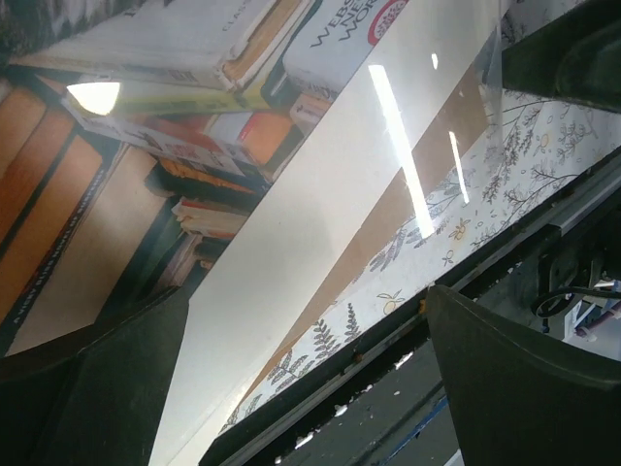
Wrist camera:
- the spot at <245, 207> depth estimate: 16.0 cm
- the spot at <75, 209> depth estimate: 12.7 cm
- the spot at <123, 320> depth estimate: 10.4 cm
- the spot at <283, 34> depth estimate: 15.1 cm
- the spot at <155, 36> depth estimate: 12.8 cm
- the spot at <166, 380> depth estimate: 12.8 cm
